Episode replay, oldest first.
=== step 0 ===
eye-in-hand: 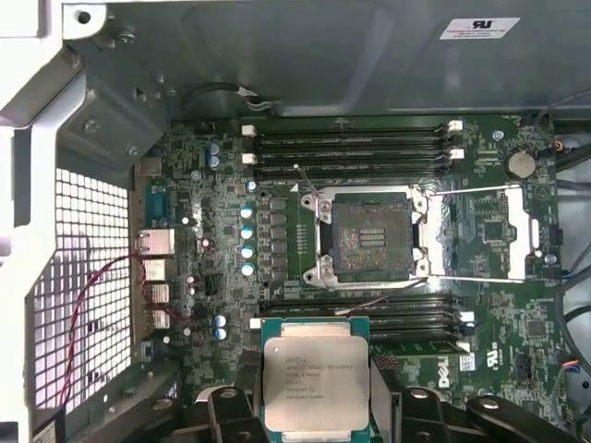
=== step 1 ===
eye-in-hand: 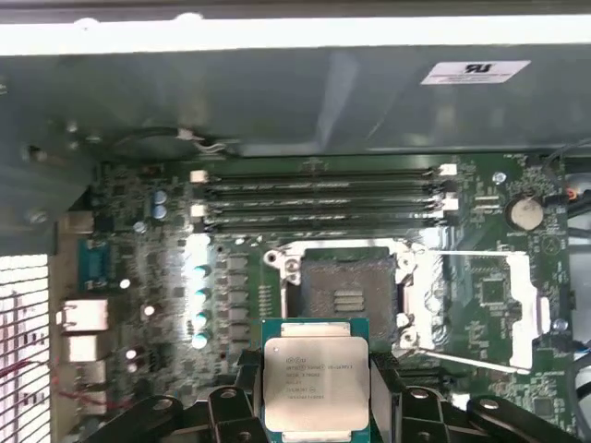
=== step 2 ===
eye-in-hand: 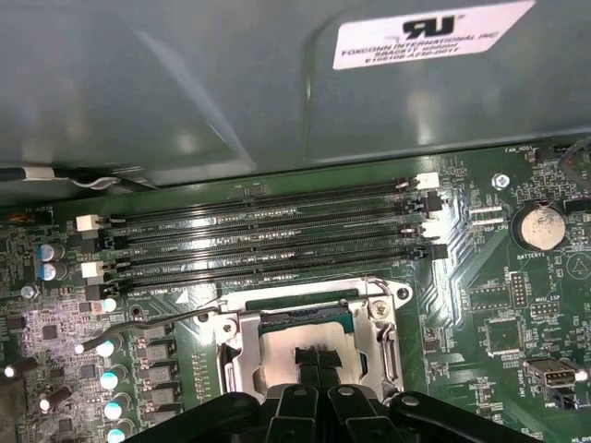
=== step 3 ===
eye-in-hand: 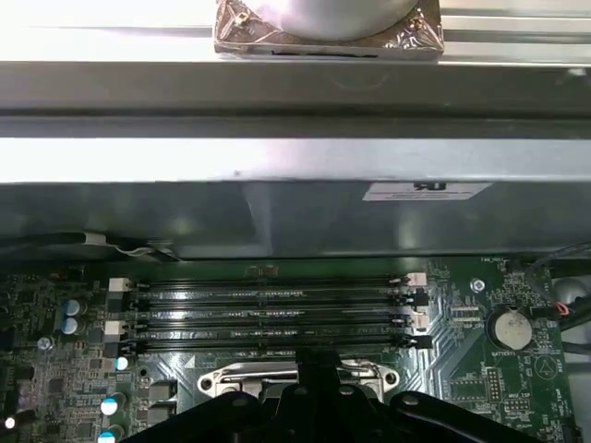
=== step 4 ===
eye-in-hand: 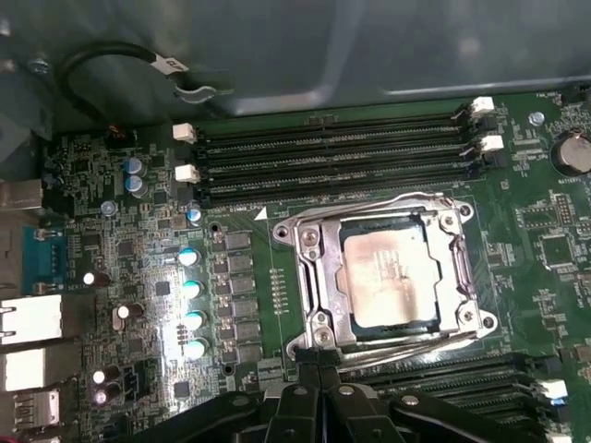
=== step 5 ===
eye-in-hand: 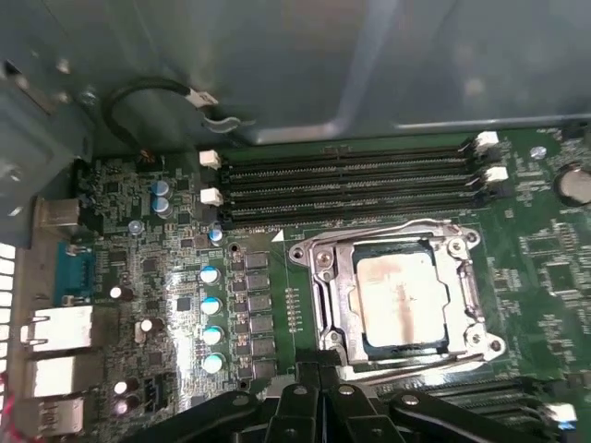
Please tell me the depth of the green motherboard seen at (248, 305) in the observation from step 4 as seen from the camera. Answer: roughly 16.7 centimetres
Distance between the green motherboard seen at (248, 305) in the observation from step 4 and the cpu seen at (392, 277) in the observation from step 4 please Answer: roughly 6.9 centimetres
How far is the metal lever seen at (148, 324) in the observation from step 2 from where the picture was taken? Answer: roughly 16.9 centimetres
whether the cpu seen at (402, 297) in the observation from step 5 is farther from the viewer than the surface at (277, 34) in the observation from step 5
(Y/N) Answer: Y
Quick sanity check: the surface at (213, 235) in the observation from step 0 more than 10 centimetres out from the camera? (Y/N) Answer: Y
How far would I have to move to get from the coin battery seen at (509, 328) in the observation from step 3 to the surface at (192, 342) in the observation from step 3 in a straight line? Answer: roughly 16.7 centimetres
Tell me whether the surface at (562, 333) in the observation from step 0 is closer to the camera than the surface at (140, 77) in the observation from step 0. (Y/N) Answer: N
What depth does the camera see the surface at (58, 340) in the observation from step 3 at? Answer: roughly 18.8 centimetres
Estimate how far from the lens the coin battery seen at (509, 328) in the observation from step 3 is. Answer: roughly 19.2 centimetres
